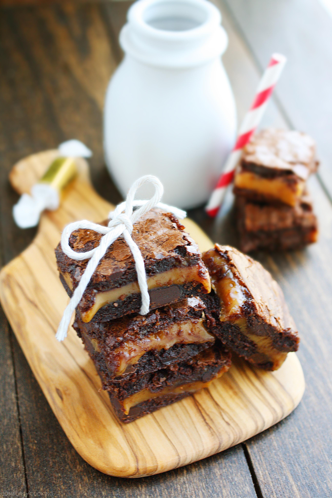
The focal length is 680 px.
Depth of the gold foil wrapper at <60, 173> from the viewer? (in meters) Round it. 0.43 meters
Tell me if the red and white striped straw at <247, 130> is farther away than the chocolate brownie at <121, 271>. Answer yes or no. yes
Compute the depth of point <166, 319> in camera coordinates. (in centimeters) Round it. 30 centimeters
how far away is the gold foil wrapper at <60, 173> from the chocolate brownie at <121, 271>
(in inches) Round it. 7 inches
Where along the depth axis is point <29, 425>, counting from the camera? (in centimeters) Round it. 33 centimeters
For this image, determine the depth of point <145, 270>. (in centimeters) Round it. 28 centimeters
